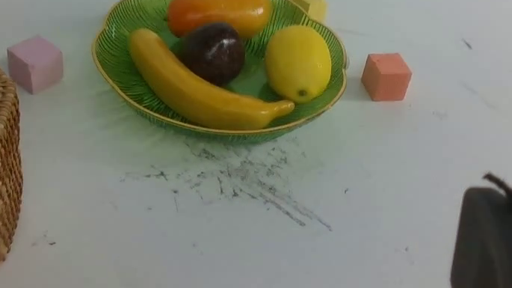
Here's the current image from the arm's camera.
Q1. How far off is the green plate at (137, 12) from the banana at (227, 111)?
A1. Roughly 0.176 m.

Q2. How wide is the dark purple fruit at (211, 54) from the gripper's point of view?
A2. Roughly 0.056 m.

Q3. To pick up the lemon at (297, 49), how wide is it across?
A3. Roughly 0.063 m.

